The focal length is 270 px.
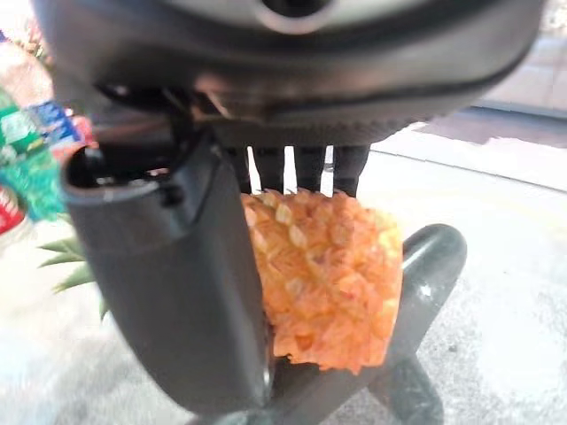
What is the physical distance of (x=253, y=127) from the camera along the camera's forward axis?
0.062 meters

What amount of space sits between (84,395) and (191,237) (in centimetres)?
21.3

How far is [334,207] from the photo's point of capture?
10.5 centimetres

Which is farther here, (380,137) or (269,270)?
(269,270)

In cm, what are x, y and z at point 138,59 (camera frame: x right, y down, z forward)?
(-2.4, -2.6, 4.3)

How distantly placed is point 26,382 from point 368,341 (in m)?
0.263

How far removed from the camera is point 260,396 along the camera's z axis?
7.4cm

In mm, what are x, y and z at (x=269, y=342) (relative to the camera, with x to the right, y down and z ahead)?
(-4, 38, 84)

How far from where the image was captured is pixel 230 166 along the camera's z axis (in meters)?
0.060

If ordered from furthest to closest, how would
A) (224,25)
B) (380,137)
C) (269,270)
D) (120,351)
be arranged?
1. (120,351)
2. (269,270)
3. (380,137)
4. (224,25)

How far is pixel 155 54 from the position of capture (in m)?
0.042

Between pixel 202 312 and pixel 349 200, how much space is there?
75 mm

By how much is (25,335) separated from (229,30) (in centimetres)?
33.0

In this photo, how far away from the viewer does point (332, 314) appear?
9.2 cm

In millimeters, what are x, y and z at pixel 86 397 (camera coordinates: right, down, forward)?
(-135, 121, 179)

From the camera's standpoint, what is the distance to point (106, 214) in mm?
43

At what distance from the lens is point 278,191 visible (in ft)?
0.386

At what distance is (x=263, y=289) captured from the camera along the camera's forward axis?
89 millimetres

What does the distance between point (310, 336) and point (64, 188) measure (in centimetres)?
7.9

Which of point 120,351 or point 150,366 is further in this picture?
point 120,351

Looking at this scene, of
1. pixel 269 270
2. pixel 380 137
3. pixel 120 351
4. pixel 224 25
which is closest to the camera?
pixel 224 25

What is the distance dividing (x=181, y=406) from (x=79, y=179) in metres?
0.061
